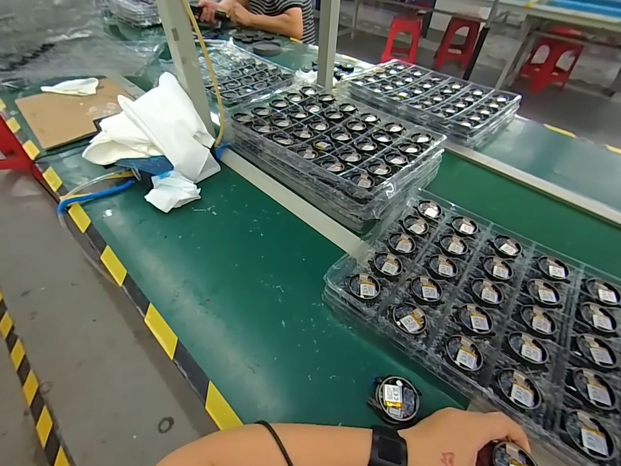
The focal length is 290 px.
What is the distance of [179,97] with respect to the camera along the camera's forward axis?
1.969 feet

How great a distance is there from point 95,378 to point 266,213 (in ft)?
3.33

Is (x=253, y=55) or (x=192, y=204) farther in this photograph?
(x=253, y=55)

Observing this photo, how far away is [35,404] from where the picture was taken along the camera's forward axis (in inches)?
38.42

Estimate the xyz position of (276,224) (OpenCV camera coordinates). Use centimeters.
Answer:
(-6.3, -1.5, 54.8)

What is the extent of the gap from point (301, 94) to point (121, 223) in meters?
0.54

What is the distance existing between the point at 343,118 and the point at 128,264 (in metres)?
0.56

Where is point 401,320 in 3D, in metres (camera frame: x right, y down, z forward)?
(0.119, 0.114, 0.385)

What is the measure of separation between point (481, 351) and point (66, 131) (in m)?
0.97

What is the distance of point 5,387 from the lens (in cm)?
100.2

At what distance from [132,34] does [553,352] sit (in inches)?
75.50

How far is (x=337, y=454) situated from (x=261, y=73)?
1075mm

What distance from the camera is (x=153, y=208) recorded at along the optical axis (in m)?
0.56

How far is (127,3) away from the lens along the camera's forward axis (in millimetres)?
1389

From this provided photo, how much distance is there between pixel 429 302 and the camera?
40.9 centimetres

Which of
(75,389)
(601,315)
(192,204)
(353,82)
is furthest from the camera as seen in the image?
(75,389)

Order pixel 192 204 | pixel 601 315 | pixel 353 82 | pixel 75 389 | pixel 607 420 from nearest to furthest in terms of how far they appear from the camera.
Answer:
pixel 607 420 < pixel 601 315 < pixel 192 204 < pixel 353 82 < pixel 75 389

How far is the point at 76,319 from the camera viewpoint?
119.2 centimetres

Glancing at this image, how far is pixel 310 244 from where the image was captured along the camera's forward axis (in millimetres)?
518

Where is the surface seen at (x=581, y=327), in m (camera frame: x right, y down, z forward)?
(0.370, 0.128, 0.399)

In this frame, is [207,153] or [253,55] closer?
[207,153]

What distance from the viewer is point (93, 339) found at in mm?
1141
